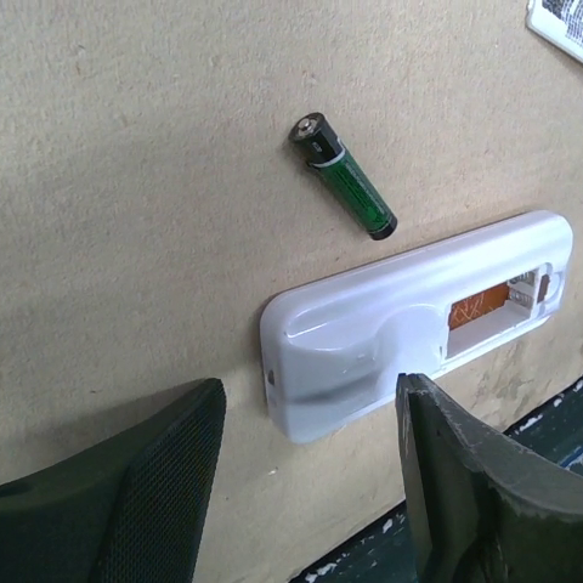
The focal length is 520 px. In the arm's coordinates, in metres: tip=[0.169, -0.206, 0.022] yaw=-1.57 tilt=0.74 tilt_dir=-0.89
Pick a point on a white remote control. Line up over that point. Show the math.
White remote control: at (394, 328)
Going straight down, the gripper lands at: (314, 379)
Offset right in the picture ≈ 0.027 m
Offset up in the picture ≈ 0.010 m
Picture right, in the arm's axes = (cos(yaw), sin(yaw)) = (cos(-1.57), sin(-1.57)) = (0.001, -1.000)
Picture up, in the arm's axes = (-sin(yaw), cos(yaw)) = (1.000, 0.001)
Move = offset right × picture right + offset up × picture up = 0.027 × (0.001, -1.000) + 0.010 × (1.000, 0.001) = (0.010, -0.027) m
New position = tip + move = (0.169, -0.206) + (0.010, -0.027) = (0.179, -0.233) m
Length of the move = √(0.010² + (-0.027)²) = 0.029 m
Lined up already (within 0.02 m)? 0.029 ≥ 0.02, so no
